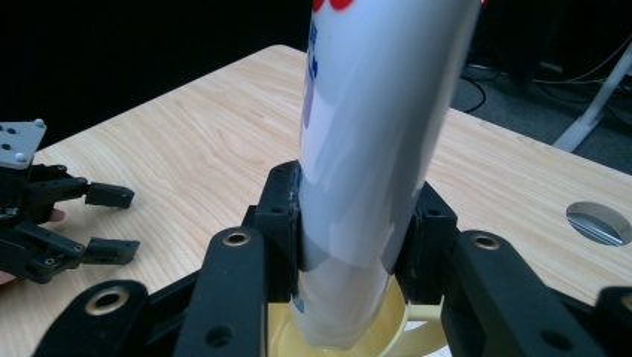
Q: Now find how far the round metal grommet located at (599, 222) is from the tube located at (373, 149). In millimetres, please. Tell me briefly.
A: About 360 mm, straight-line.
Q: Tell me how far it is between pixel (355, 296) and pixel (146, 264). In millimetres, please. Tell me briefly.
A: Estimated: 268 mm.
Q: Which is farther away in this picture, the round metal grommet located at (599, 222) or the tube located at (373, 149)? Answer in a sentence.
A: The round metal grommet is further away.
Q: Taking depth into account, what's the distance between pixel (118, 94) and pixel (337, 305) (millimetres)? Tell me briefly.
A: About 840 mm.
Q: Of the two, pixel (118, 94) and pixel (355, 296), which is closest to the camera? Answer in a sentence.
A: It's pixel (355, 296).
Q: Depth check: is pixel (540, 210) in front of pixel (337, 305) from the camera's point of view?
A: No
Q: Which has the lower depth value, pixel (146, 264) or pixel (602, 55)? Answer in a sentence.
A: Pixel (146, 264) is nearer.
Q: What's the depth of pixel (307, 289) in this frame (millimetres)? Tell me briefly.
A: 86 mm from the camera.
